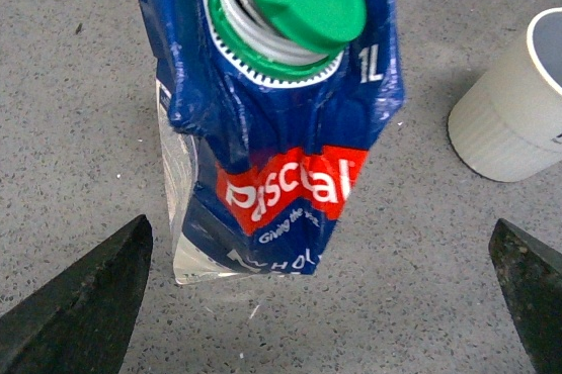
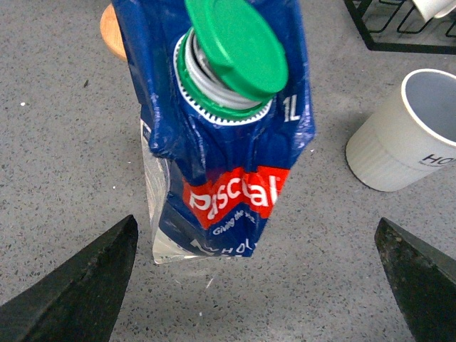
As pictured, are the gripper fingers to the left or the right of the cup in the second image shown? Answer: left
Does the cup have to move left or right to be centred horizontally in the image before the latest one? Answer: left
